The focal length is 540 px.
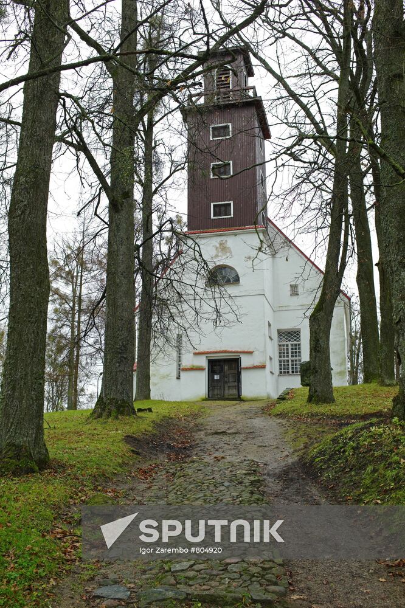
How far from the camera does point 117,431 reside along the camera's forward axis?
1075cm

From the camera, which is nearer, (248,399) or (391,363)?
(391,363)

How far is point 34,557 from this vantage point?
15.9 ft

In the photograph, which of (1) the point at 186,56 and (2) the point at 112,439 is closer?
(1) the point at 186,56

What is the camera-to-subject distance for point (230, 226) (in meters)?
28.5

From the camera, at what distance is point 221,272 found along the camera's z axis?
2855 centimetres

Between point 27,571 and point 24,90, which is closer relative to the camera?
point 27,571

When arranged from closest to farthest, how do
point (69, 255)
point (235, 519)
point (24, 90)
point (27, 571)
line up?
point (27, 571) < point (235, 519) < point (24, 90) < point (69, 255)

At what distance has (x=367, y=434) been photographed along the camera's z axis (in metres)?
7.70

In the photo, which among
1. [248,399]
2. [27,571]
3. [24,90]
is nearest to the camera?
[27,571]

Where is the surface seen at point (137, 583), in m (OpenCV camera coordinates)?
(-0.57, 2.45, 4.76)

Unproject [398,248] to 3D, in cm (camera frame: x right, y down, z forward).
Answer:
(283, -81, 787)

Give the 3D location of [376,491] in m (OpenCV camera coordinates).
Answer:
(2.01, 2.16, 6.26)

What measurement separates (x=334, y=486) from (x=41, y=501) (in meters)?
3.75

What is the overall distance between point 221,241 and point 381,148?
21018mm

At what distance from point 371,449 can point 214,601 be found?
11.9 ft

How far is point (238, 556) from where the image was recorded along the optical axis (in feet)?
16.9

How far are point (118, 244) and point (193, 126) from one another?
376 centimetres

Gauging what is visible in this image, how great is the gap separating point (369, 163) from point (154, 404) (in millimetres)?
11294

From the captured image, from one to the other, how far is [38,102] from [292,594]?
7.01 m

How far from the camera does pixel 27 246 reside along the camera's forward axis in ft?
24.4

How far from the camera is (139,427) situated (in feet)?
38.1

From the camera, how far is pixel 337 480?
291 inches
